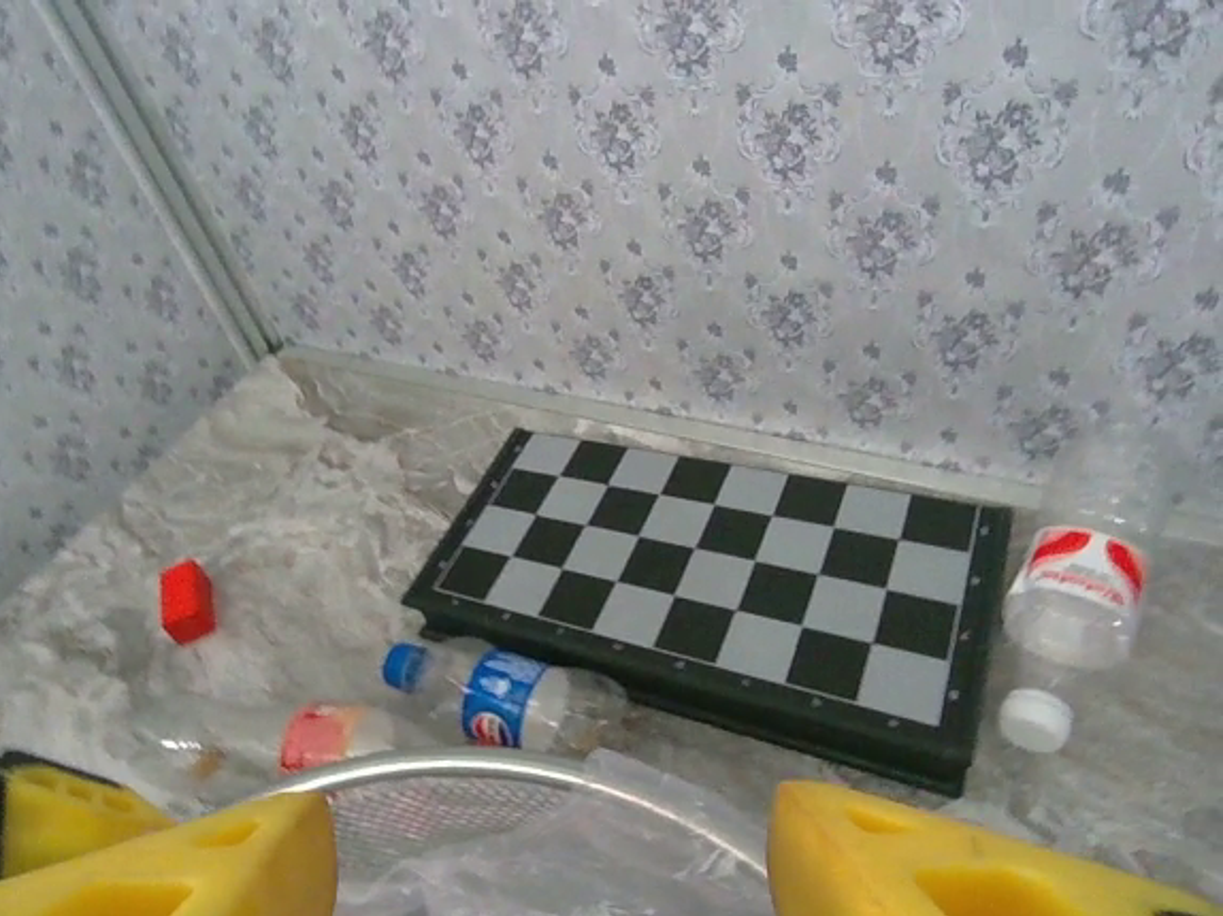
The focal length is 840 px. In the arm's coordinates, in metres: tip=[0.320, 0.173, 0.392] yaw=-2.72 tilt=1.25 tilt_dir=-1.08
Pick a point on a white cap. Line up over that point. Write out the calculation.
White cap: at (1036, 718)
Where the gripper would land: below the image
Gap right in the image ~ 0.184 m
Gap up in the image ~ 0.181 m
Image right, in the arm's axes = (cos(yaw), sin(yaw)) = (cos(-2.72), sin(-2.72)) = (-0.912, -0.409)
Image up, in the arm's axes = (-sin(yaw), cos(yaw)) = (0.409, -0.912)
Move = gap right * image right + gap up * image up = 0.184 * (-0.912, -0.409) + 0.181 * (0.409, -0.912) = (-0.094, -0.240) m
Target = tip + move = (0.320, 0.173) + (-0.094, -0.240) = (0.226, -0.067) m
Length of the move = sqrt((-0.094)**2 + (-0.240)**2) = 0.258 m
Lined up before moving (within 0.02 m)? 0.258 >= 0.02, so no
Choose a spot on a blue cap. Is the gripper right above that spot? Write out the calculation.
Blue cap: at (401, 669)
Where the gripper would land: below the image
Gap right in the image ~ -0.163 m
Gap up in the image ~ 0.269 m
Image right, in the arm's axes = (cos(yaw), sin(yaw)) = (cos(-2.72), sin(-2.72)) = (-0.912, -0.409)
Image up, in the arm's axes = (-sin(yaw), cos(yaw)) = (0.409, -0.912)
Move = gap right * image right + gap up * image up = -0.163 * (-0.912, -0.409) + 0.269 * (0.409, -0.912) = (0.259, -0.179) m
Target = tip + move = (0.320, 0.173) + (0.259, -0.179) = (0.579, -0.006) m
Length of the move = sqrt(0.259**2 + (-0.179)**2) = 0.315 m
Lined up (within 0.02 m)? 0.315 >= 0.02, so no
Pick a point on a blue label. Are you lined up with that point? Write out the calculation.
Blue label: at (501, 687)
Where the gripper would land: below the image
Gap right in the image ~ -0.092 m
Gap up in the image ~ 0.235 m
Image right, in the arm's axes = (cos(yaw), sin(yaw)) = (cos(-2.72), sin(-2.72)) = (-0.912, -0.409)
Image up, in the arm's axes = (-sin(yaw), cos(yaw)) = (0.409, -0.912)
Move = gap right * image right + gap up * image up = -0.092 * (-0.912, -0.409) + 0.235 * (0.409, -0.912) = (0.180, -0.177) m
Target = tip + move = (0.320, 0.173) + (0.180, -0.177) = (0.500, -0.004) m
Length of the move = sqrt(0.180**2 + (-0.177)**2) = 0.252 m
Lined up (within 0.02 m)? 0.252 >= 0.02, so no
